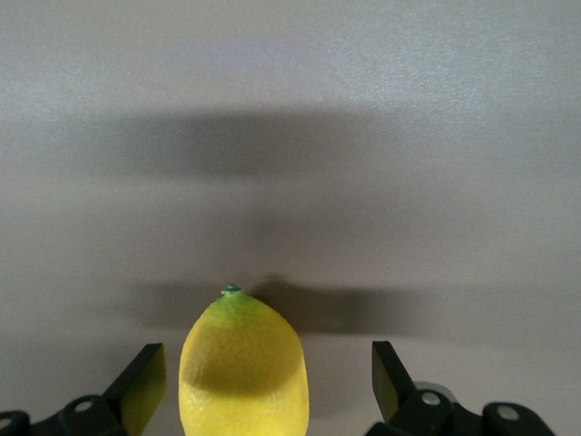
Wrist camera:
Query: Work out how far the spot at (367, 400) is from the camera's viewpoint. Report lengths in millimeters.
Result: 212 millimeters
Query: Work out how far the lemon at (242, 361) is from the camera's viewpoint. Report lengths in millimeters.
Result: 155 millimeters
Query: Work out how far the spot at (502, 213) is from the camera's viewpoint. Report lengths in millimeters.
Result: 169 millimeters
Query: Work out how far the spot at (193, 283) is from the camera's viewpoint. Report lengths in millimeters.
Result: 203 millimeters
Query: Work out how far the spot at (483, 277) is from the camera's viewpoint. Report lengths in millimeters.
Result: 180 millimeters
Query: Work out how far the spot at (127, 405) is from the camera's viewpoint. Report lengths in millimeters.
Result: 115 millimeters
